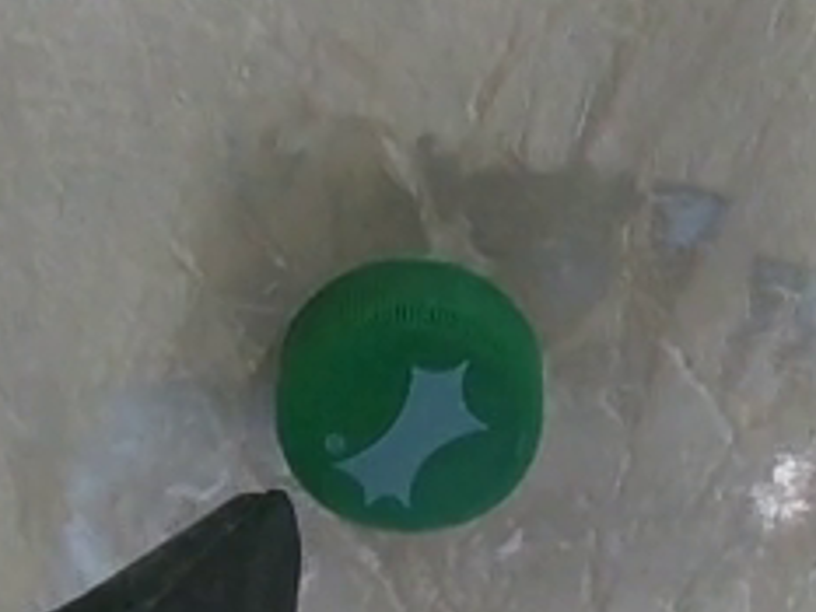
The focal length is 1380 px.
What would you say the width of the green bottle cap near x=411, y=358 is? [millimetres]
29 millimetres
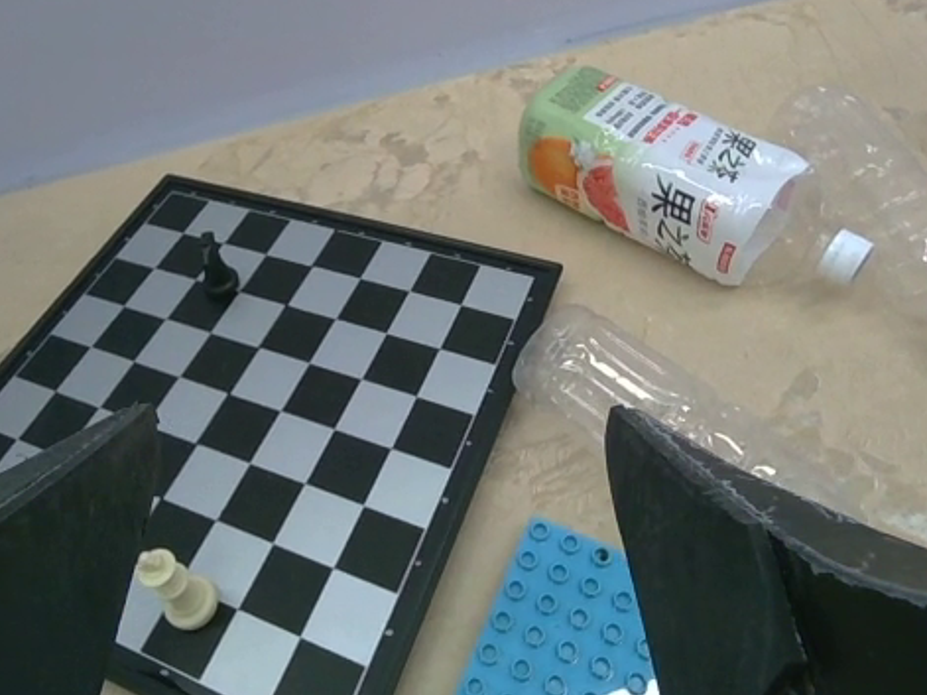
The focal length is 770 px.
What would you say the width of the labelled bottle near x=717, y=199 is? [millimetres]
88 millimetres
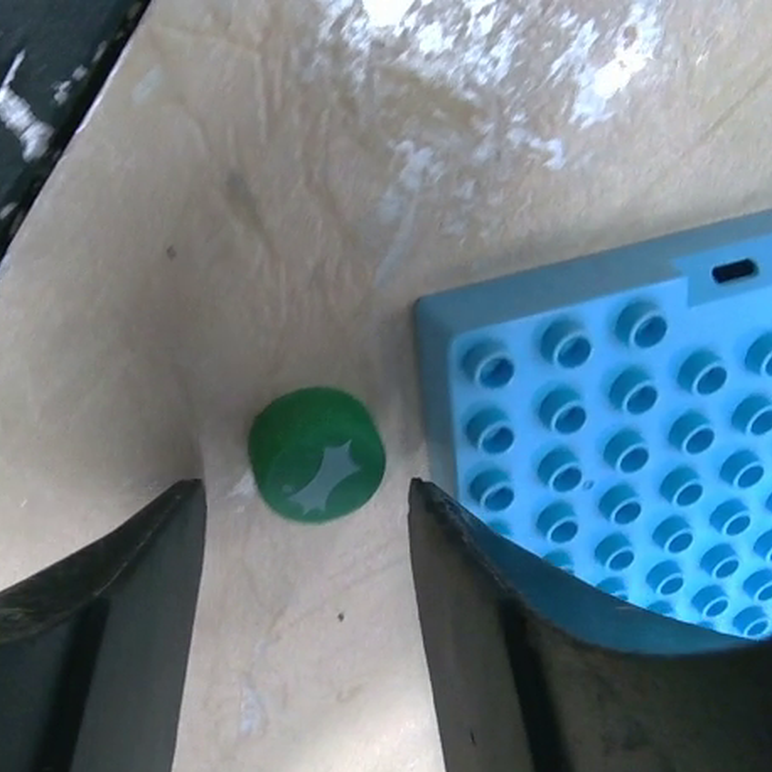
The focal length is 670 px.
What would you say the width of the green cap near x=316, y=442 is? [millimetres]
28 millimetres
